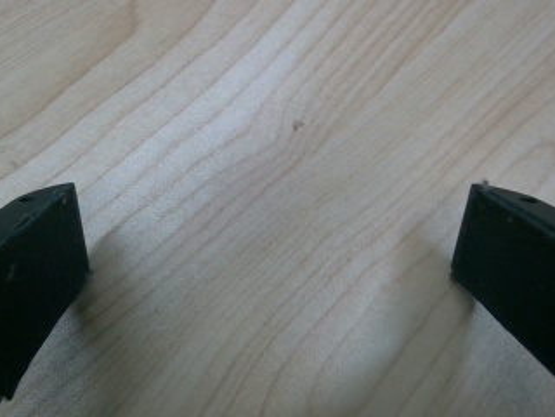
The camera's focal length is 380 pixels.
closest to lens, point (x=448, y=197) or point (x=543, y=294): Point (x=543, y=294).
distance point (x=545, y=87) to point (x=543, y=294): 0.091 m.
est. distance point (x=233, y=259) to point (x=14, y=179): 0.068 m.
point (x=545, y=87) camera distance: 0.132 m.
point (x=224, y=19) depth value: 0.132 m.
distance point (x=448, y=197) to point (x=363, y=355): 0.052 m.
